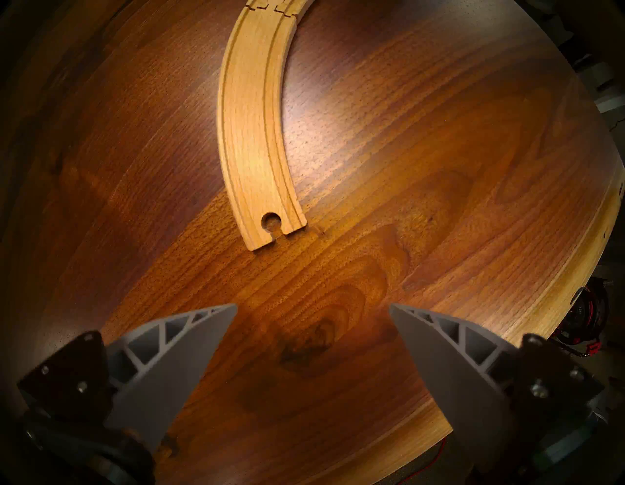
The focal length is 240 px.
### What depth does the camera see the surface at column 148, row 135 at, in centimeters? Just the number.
14.9

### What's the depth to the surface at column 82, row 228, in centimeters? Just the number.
15.3

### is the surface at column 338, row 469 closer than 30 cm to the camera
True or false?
True

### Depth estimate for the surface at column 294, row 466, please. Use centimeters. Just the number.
16.6

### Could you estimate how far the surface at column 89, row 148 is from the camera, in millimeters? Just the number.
149

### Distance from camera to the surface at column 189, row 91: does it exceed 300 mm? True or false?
False

